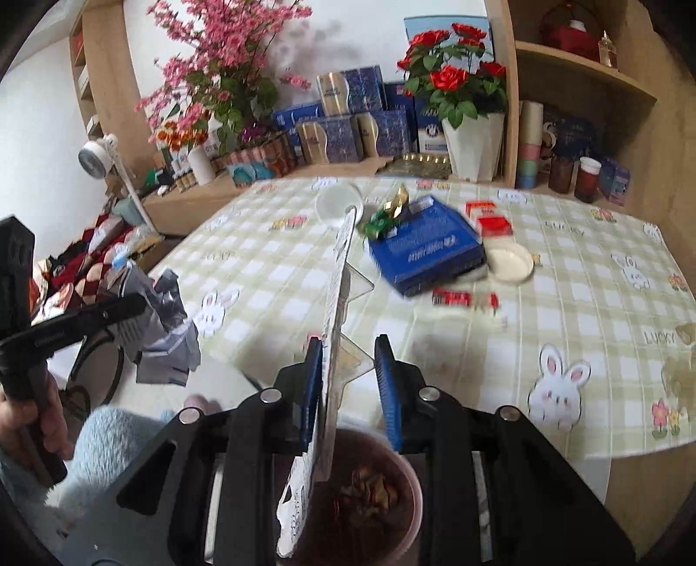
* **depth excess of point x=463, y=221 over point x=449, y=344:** 2.1 inches
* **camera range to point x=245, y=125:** 38.6 inches
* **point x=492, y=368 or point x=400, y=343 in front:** point x=492, y=368
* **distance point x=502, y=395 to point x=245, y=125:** 49.5 inches
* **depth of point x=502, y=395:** 8.6 inches
